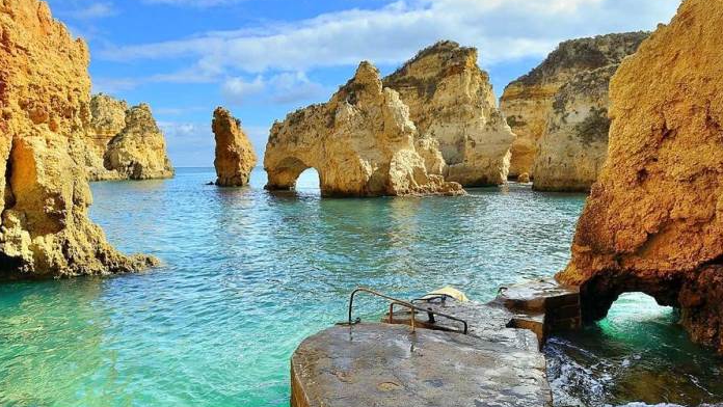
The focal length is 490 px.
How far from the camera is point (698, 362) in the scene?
21.7ft

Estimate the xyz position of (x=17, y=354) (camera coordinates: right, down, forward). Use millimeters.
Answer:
(-5176, 2271, 7246)

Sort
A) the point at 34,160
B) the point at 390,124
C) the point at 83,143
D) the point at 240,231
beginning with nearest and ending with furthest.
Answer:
the point at 34,160
the point at 83,143
the point at 240,231
the point at 390,124

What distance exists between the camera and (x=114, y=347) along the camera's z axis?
774 centimetres

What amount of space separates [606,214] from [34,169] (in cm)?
1163

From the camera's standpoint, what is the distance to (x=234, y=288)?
38.1 ft

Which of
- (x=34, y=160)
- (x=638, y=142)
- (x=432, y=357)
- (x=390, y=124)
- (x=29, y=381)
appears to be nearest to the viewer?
(x=432, y=357)

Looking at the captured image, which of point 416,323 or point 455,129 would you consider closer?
point 416,323

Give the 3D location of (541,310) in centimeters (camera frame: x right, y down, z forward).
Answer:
(268, 160, 749)

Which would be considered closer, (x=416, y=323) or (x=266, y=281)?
(x=416, y=323)

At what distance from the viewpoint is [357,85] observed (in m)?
39.9

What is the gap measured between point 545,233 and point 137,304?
15460 mm

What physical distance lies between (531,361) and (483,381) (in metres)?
0.85

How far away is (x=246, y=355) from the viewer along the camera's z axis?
7.52m

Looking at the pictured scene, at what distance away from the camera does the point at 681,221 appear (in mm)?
7024

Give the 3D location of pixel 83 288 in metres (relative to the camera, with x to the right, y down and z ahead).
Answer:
(-6.29, 1.91, 10.96)

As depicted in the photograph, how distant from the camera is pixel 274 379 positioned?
22.1 ft

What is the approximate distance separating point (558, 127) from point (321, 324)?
3645 cm

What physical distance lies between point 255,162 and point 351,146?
3699 centimetres

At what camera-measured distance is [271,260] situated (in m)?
15.3

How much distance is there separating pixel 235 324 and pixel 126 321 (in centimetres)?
201

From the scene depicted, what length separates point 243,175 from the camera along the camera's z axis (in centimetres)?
6437

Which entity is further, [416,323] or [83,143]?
[83,143]
